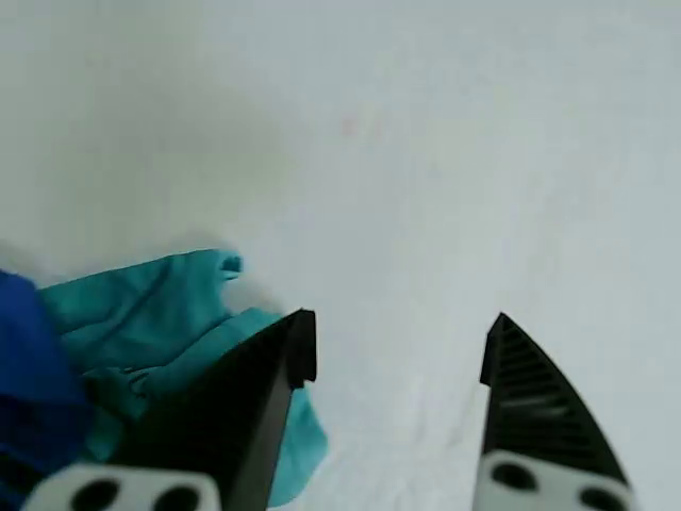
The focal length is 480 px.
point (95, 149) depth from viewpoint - 27.9 cm.
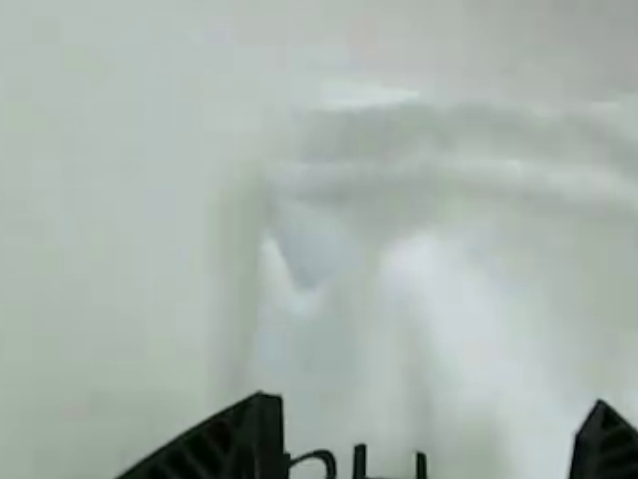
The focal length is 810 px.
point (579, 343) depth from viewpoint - 18.9 cm.
